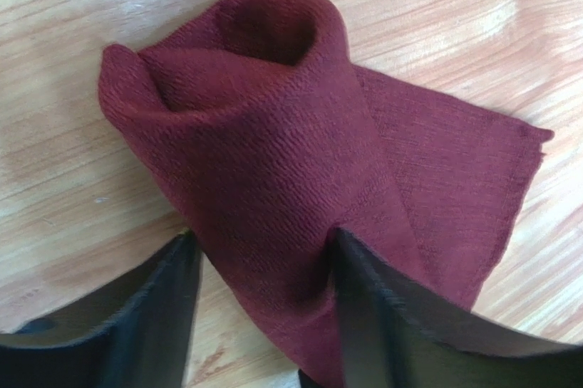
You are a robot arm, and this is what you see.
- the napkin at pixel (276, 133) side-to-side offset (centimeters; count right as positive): 0.3
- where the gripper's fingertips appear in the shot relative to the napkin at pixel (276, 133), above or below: below
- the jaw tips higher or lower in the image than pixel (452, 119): lower
